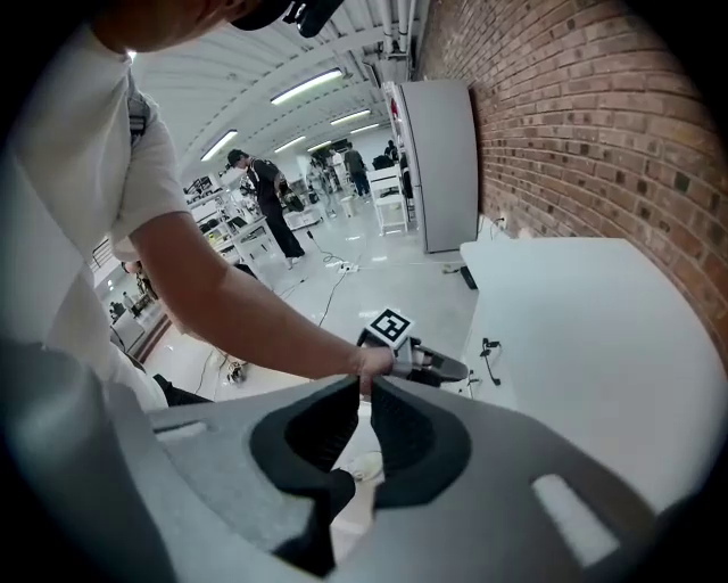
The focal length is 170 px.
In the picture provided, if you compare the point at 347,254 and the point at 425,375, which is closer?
the point at 425,375

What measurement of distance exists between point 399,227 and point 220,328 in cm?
248.9

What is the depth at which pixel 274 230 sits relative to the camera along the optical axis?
204.4cm

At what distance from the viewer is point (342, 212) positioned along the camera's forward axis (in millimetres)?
3951

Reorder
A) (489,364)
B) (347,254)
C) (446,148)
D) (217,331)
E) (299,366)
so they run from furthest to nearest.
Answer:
(347,254) → (446,148) → (489,364) → (299,366) → (217,331)

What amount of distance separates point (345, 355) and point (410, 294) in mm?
1148

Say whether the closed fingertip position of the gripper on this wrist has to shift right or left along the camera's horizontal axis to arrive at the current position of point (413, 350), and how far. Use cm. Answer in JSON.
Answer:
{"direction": "right", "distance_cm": 8.4}

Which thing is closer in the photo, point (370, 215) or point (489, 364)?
point (489, 364)

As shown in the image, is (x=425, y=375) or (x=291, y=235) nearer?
(x=425, y=375)

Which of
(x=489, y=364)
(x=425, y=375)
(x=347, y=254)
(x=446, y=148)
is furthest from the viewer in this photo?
(x=347, y=254)

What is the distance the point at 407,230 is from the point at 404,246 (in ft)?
1.489

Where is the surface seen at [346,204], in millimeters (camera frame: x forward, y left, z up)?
(3356, 424, 1801)

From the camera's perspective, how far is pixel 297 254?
7.916 feet

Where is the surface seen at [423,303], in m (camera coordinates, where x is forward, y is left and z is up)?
(1.226, -0.418, -0.093)

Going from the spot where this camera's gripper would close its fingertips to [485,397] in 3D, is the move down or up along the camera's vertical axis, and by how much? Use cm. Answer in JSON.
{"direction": "down", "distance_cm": 21.3}

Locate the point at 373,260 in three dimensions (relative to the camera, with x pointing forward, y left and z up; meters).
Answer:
(1.859, -0.076, 0.335)

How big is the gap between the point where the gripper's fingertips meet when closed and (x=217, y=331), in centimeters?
19.1

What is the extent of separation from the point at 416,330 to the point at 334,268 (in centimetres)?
122.1

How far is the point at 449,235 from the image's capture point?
152.2cm

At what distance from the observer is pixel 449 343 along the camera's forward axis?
37.00 inches

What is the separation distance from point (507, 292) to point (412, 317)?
0.952m

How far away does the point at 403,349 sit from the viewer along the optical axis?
0.257 m

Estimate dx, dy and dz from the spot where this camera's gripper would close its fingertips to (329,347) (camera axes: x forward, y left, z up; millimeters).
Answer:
(134, 47, -30)

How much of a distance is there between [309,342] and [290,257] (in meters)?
2.446

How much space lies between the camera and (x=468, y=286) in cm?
122.5

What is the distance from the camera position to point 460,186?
1.213 meters

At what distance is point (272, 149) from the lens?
4.222 m
